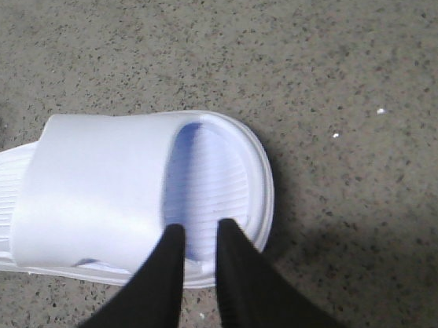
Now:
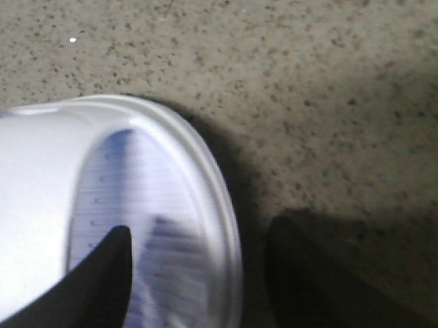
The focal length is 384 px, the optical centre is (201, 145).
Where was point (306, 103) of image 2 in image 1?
[311, 109]
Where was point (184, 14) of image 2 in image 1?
[230, 65]
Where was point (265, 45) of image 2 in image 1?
[284, 79]
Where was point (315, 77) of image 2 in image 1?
[316, 95]
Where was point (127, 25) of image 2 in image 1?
[191, 74]
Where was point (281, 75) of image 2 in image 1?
[295, 95]
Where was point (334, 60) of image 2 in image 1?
[327, 85]
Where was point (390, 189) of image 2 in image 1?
[365, 152]
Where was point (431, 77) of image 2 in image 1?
[385, 90]
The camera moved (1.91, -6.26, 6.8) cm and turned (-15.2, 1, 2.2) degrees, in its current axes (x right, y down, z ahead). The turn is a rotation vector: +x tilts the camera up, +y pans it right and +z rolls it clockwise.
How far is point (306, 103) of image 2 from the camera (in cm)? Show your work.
In image 1: (311, 109)
Lens distortion: small
Without the rotation = (311, 109) rotated by (15.2, -1, -2.2) degrees = (307, -3)
Parallax in y = -3 - 103 = -106 px
Pixels from centre = -3 - 145 = -148 px
Depth = (focal length * move down - pixels from centre * move ahead) / parallax = (384 * (-6.26) - (-148) * 6.8) / (-106) = (-2403.84 - (-1006.4)) / (-106) = -1397.44 / (-106) = 13.2 cm
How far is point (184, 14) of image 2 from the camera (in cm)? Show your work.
In image 1: (230, 65)
Lens distortion: small
Without the rotation = (230, 65) rotated by (15.2, -1, -2.2) degrees = (220, -51)
Parallax in y = -51 - 14 = -65 px
Pixels from centre = -51 - 145 = -196 px
Depth = (focal length * move down - pixels from centre * move ahead) / parallax = (384 * (-6.26) - (-196) * 6.8) / (-65) = (-2403.84 - (-1332.8)) / (-65) = -1071.04 / (-65) = 16.5 cm
